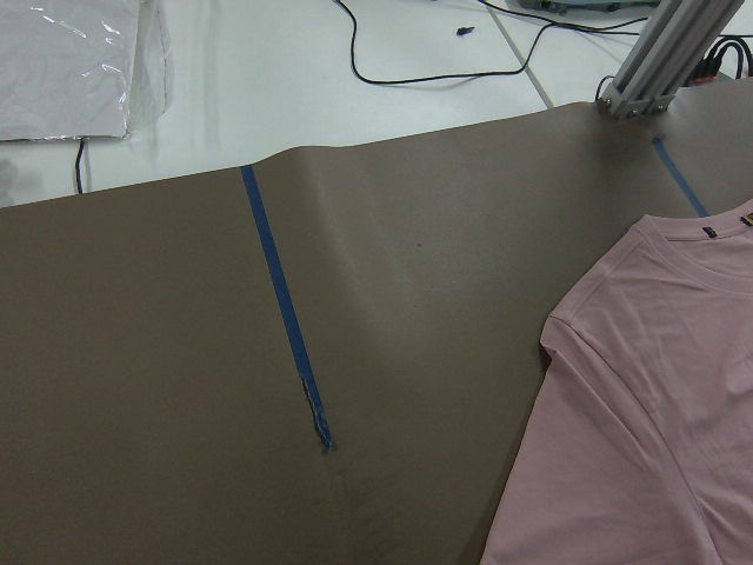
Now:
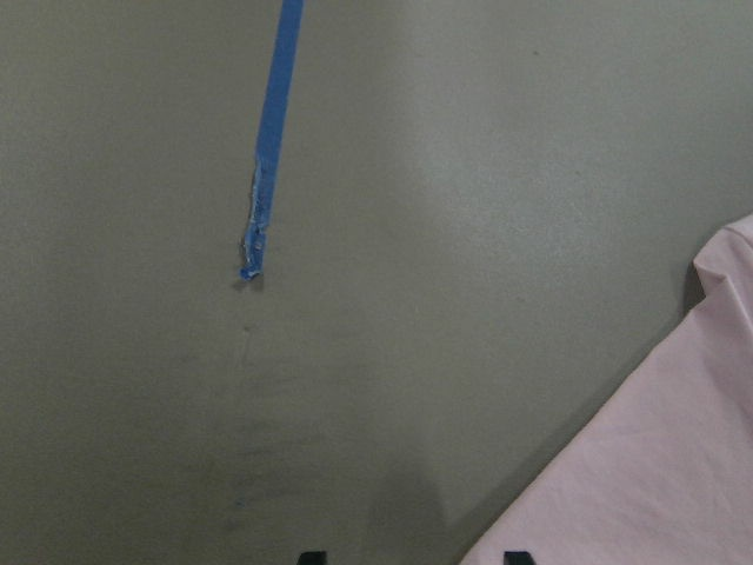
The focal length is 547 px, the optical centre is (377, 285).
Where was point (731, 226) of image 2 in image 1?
[552, 314]
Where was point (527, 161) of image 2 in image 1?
[439, 316]
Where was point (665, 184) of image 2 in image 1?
[512, 300]
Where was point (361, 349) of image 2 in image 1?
[398, 459]
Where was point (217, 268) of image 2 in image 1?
[310, 447]
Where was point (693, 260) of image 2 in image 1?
[539, 340]
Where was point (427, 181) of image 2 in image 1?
[393, 351]
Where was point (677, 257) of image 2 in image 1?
[530, 340]
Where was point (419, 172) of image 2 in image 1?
[387, 347]
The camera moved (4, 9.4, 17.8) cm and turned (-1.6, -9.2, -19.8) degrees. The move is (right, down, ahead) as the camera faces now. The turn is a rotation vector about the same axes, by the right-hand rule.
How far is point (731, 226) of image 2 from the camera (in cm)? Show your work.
Same point in image 1: (552, 314)
Lens distortion: small
Without the rotation = (552, 314) rotated by (1.6, 9.2, 19.8) degrees = (633, 377)
Disparity in y = 377 - 226 = 151 px
Pixels from centre = 377 - 285 = 92 px
Depth = (focal length * move down - pixels from centre * move ahead) / disparity = (547 * 9.4 - 92 * 17.8) / 151 = (5141.8 - 1637.6) / 151 = 3504.2 / 151 = 23.2 cm
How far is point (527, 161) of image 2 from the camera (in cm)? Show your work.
Same point in image 1: (439, 316)
Lens distortion: small
Without the rotation = (439, 316) rotated by (1.6, 9.2, 19.8) degrees = (516, 337)
Disparity in y = 337 - 161 = 176 px
Pixels from centre = 337 - 285 = 52 px
Depth = (focal length * move down - pixels from centre * move ahead) / disparity = (547 * 9.4 - 52 * 17.8) / 176 = (5141.8 - 925.6) / 176 = 4216.2 / 176 = 24.0 cm
